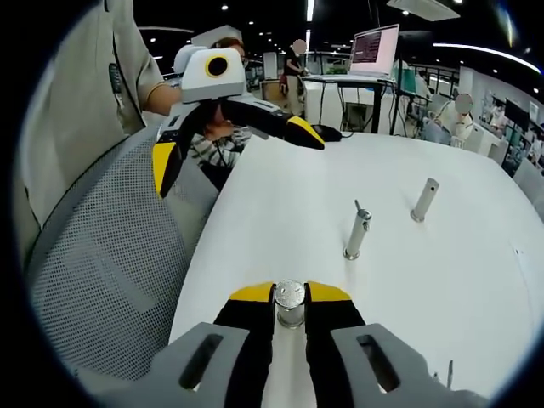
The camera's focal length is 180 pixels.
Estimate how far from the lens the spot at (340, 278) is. 16.5 cm.
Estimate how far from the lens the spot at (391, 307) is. 13.1 cm.
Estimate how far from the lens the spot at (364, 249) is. 18.7 cm.
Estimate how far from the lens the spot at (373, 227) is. 21.1 cm.
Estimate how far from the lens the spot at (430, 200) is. 18.1 cm.
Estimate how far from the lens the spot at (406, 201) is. 24.1 cm.
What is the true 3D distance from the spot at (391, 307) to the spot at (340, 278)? 6.4 cm.
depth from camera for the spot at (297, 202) 25.7 cm.
